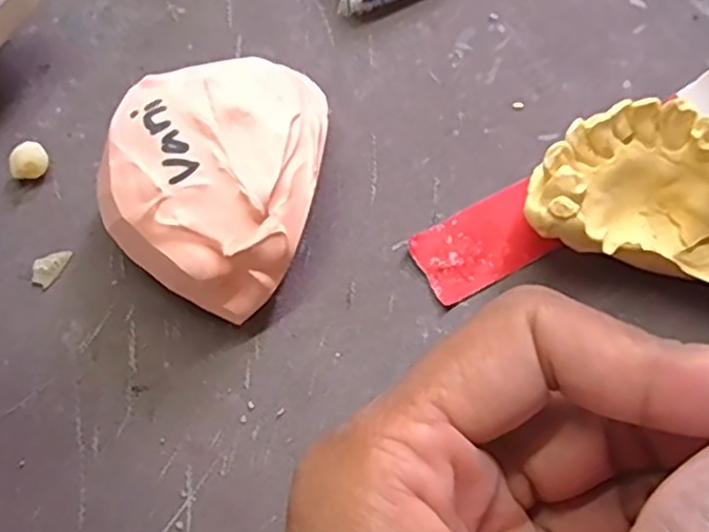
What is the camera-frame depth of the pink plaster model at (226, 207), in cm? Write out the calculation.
Opposite edges: (233, 59), (233, 325)
True span across the view ≈ 6.4 cm
Span in the image = 325 - 59 = 266 px
Focal length ≈ 700 px
Distance = focal length · true span / span in the image = 700 · 6.4 / 266 = 16.8 cm
